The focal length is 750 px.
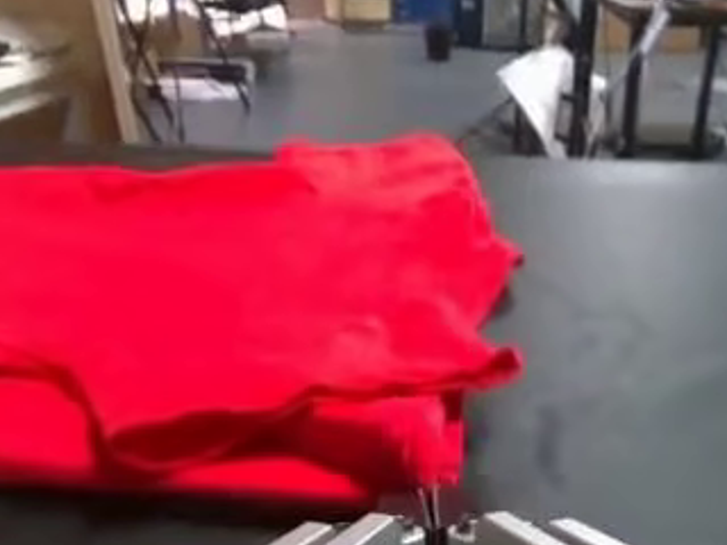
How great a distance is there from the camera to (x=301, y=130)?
399.4cm

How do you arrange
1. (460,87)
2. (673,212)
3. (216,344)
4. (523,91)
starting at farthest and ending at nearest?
1. (460,87)
2. (523,91)
3. (673,212)
4. (216,344)

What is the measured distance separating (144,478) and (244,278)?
15.2cm

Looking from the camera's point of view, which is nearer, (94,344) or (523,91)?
(94,344)

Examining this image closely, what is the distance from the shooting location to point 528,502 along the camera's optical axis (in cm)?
24.6

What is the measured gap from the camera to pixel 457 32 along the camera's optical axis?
6400mm

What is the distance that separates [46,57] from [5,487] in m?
1.063

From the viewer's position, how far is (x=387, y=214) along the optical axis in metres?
0.461

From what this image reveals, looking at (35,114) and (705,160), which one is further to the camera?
(705,160)

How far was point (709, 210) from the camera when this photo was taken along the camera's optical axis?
1.581ft

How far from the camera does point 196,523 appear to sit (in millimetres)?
245

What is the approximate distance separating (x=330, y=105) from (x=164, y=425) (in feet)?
14.158

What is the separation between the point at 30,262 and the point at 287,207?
0.154m

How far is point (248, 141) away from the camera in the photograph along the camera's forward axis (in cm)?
379.2

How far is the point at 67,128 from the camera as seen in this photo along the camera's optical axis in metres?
1.286

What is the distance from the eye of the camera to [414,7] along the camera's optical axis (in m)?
6.722

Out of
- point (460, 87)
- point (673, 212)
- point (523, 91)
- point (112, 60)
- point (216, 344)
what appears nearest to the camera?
point (216, 344)

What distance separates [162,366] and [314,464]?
88 millimetres

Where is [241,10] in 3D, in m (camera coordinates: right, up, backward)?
(-0.960, 2.073, -6.123)

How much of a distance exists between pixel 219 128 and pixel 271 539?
3984 millimetres

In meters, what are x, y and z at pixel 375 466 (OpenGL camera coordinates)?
(0.004, -0.067, -0.255)

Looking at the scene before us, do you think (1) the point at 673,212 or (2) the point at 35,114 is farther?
(2) the point at 35,114

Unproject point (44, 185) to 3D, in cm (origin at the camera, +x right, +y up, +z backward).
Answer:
(-21.9, 5.9, -52.7)
